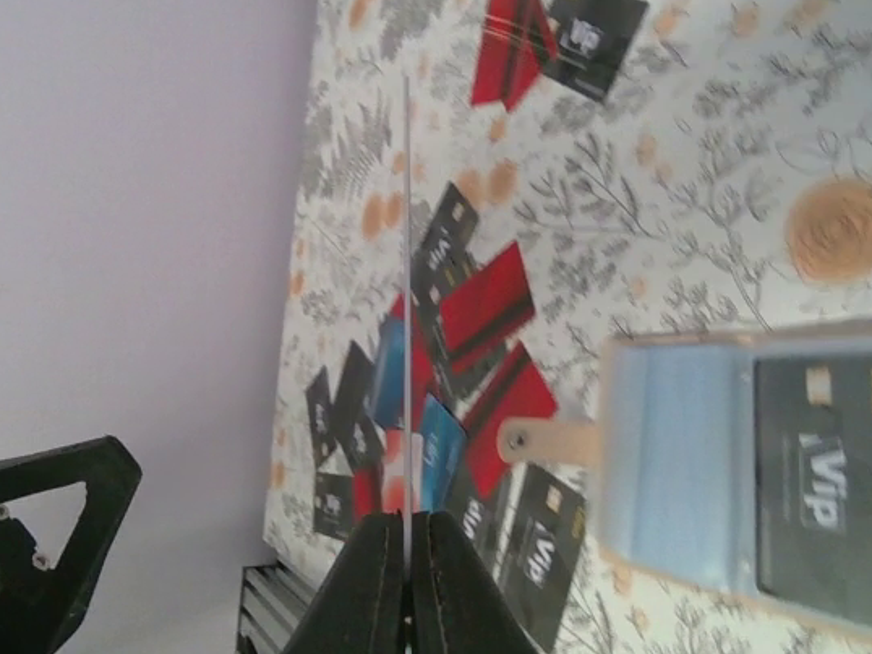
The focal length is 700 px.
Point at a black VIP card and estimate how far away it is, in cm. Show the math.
Location: (827, 403)
Edges: (832, 358), (835, 616)
Apparent size = √((835 - 832)² + (616 - 358)²) = 258 px
Physical size ≈ 8.8 cm
Distance = focal length × physical size / apparent size = 700 × 8.8 / 258 = 23.9 cm
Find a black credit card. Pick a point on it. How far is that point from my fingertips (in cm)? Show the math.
Where the fingertips would meet: at (417, 547), depth ≈ 9.5 cm
Black credit card: at (331, 484), depth ≈ 61.2 cm
Forward = object depth - fingertip depth = 61.2 - 9.5 = 51.7 cm
Right of the fingertips ≈ -6.5 cm
Down from the fingertips ≈ 12.8 cm
Distance = √(forward² + right² + down²) = √(51.7² + (-6.5)² + 12.8²) = 53.7 cm
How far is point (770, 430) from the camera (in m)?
0.261
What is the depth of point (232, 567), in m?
0.778
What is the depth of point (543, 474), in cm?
37.6
